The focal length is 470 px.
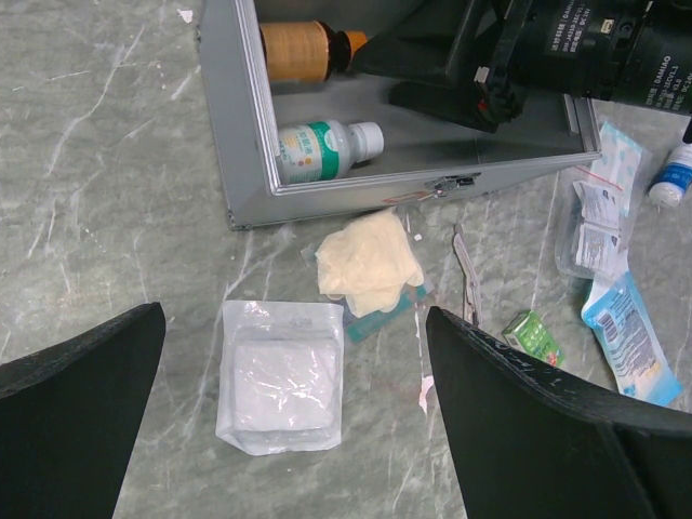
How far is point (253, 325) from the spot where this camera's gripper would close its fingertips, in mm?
205

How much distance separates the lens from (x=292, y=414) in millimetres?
332

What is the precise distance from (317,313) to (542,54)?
0.228 meters

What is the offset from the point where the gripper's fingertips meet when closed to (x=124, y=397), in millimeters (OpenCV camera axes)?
(-40, 17, -33)

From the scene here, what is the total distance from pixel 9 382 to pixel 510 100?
1.011ft

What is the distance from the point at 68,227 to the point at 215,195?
0.103 metres

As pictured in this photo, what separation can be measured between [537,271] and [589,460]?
1.425 feet

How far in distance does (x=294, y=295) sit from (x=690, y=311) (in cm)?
48.0

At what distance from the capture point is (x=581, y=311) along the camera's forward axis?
485 millimetres

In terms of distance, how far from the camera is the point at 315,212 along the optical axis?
1.102 feet

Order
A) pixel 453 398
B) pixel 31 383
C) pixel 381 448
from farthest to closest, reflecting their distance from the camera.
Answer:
pixel 381 448 > pixel 453 398 > pixel 31 383

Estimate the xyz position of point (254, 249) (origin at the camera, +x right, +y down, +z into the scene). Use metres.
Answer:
(-0.070, -0.008, 0.354)

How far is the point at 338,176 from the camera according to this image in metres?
0.352

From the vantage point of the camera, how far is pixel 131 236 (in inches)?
12.49

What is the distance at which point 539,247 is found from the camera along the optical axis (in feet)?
1.558

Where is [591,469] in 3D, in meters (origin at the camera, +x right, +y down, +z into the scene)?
(0.033, 0.028, 0.065)

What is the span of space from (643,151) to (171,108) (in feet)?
1.704

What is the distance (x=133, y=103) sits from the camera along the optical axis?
0.327 m

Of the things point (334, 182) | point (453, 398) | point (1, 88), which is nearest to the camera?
point (453, 398)

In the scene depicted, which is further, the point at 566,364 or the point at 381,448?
the point at 566,364

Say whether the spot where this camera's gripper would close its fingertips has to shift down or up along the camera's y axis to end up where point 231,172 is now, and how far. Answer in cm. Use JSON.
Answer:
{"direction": "up", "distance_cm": 7.8}

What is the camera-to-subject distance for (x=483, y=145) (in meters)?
0.439

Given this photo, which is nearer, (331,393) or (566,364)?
(331,393)

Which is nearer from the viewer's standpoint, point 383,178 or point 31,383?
point 31,383

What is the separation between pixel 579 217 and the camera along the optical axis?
48.6 centimetres

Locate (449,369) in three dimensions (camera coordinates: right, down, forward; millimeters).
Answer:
(28, 30, 128)

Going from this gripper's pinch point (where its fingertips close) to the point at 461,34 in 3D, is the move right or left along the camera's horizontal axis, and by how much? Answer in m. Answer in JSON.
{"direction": "right", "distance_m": 0.082}
